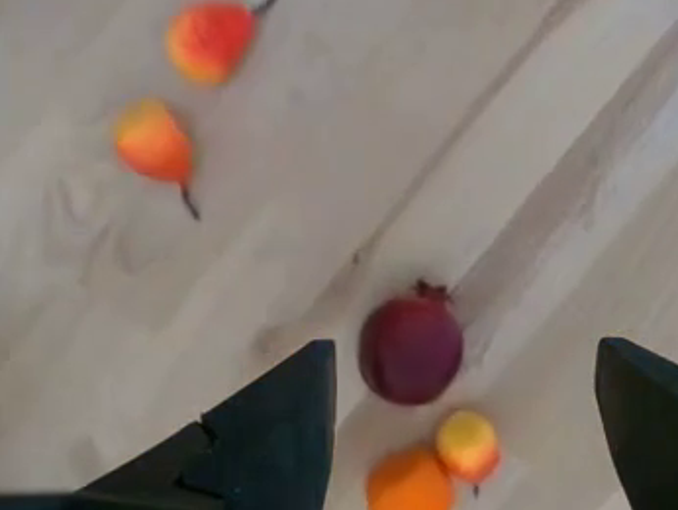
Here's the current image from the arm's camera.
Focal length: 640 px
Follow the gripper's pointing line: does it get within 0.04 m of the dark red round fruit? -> No
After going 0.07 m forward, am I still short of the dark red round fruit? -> Yes
